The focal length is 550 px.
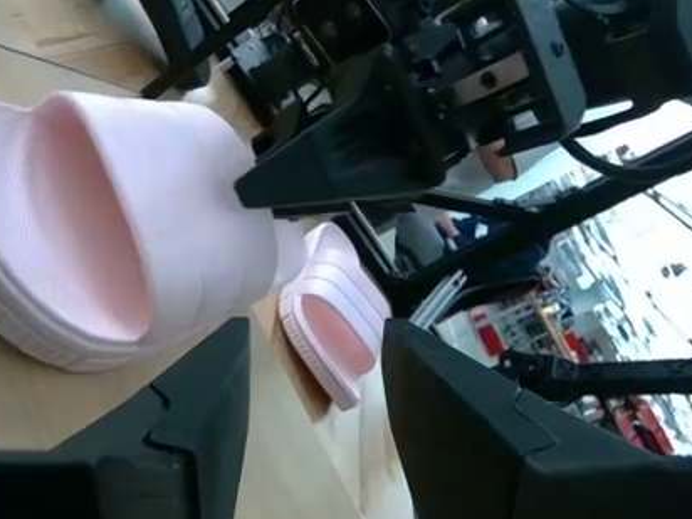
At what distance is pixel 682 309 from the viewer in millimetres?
3932

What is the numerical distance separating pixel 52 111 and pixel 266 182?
0.268 feet

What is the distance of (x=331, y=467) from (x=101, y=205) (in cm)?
22.5

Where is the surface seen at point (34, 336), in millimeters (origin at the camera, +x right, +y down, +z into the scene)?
(-95, 24, 154)

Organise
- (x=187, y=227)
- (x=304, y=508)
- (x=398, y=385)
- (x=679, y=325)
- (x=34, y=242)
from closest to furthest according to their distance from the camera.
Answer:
(x=398, y=385), (x=34, y=242), (x=187, y=227), (x=304, y=508), (x=679, y=325)

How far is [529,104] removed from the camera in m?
0.214

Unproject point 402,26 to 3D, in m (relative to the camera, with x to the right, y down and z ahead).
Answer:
(0.026, -0.112, 0.262)

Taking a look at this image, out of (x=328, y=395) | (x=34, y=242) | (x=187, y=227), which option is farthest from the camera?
(x=328, y=395)

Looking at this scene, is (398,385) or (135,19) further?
(135,19)

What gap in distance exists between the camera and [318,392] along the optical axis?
468mm

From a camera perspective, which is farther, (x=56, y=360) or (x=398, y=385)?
(x=56, y=360)

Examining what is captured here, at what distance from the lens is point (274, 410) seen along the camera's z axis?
12.28 inches

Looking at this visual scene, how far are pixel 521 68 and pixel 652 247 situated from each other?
4.344m

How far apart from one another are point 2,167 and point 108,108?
4.0cm

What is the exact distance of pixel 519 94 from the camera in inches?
8.48

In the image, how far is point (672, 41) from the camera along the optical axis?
226 mm

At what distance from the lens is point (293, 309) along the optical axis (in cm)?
45.5

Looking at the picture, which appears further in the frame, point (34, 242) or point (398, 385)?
point (34, 242)

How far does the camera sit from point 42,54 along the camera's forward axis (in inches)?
13.62

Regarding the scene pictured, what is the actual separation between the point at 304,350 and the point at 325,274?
0.080 m

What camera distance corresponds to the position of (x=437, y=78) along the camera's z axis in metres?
0.228

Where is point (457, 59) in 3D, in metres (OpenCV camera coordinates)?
(0.044, -0.081, 0.226)

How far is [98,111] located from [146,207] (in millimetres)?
37
